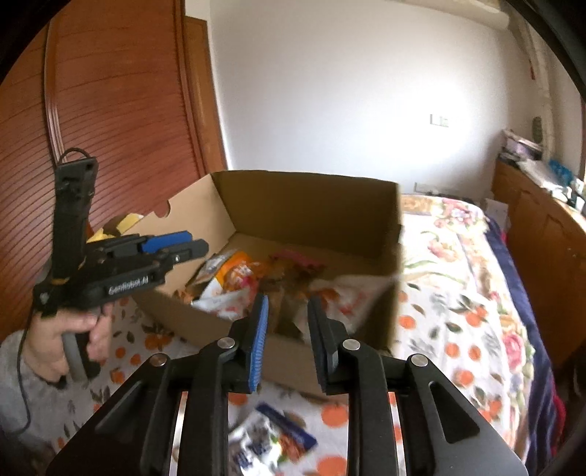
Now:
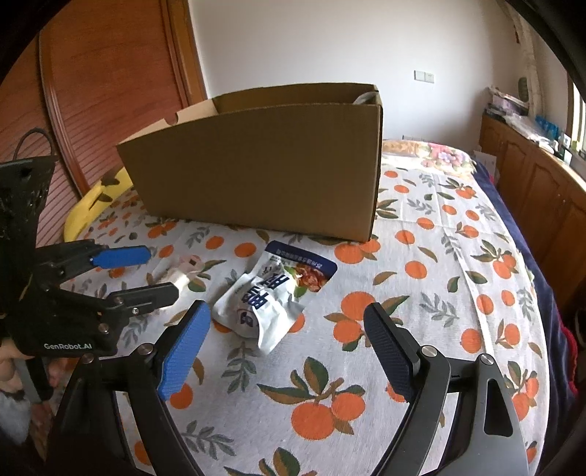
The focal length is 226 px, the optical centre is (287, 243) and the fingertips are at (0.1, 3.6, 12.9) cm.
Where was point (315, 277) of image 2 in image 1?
[296, 449]
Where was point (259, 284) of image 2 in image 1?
[247, 447]
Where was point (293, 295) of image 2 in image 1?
[276, 462]
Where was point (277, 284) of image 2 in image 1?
[262, 451]
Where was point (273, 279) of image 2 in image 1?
[259, 446]
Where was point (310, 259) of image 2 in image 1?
[294, 431]
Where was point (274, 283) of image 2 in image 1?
[259, 451]
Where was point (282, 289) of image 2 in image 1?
[266, 456]
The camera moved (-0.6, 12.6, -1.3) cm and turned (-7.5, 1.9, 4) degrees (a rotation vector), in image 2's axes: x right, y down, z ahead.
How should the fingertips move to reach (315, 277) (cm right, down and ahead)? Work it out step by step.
In image 1: (296, 449)
Lens distortion: too large to triangulate
Estimated depth ≈ 16.1 cm
Right of the camera = (x - centre x) * depth / focal length = (315 - 287) * 16.1 / 226 = 2.0 cm
Down from the camera = (y - centre y) * depth / focal length = (277 - 243) * 16.1 / 226 = 2.4 cm
From the fingertips = (right, down, depth) - fingertips = (2.0, 2.4, 16.1) - (0.1, 3.6, 12.9) = (1.9, -1.2, 3.2) cm
Would the fingertips close on that exact spot? no
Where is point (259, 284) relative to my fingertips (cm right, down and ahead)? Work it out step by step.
In image 1: (247, 447)
Lens distortion: too large to triangulate
Estimated depth ≈ 16.3 cm
Right of the camera = (x - centre x) * depth / focal length = (259 - 287) * 16.3 / 226 = -2.0 cm
Down from the camera = (y - centre y) * depth / focal length = (284 - 243) * 16.3 / 226 = 3.0 cm
From the fingertips = (right, down, depth) - fingertips = (-2.0, 3.0, 16.3) - (0.1, 3.6, 12.9) = (-2.1, -0.6, 3.4) cm
Would the fingertips close on that exact spot? no
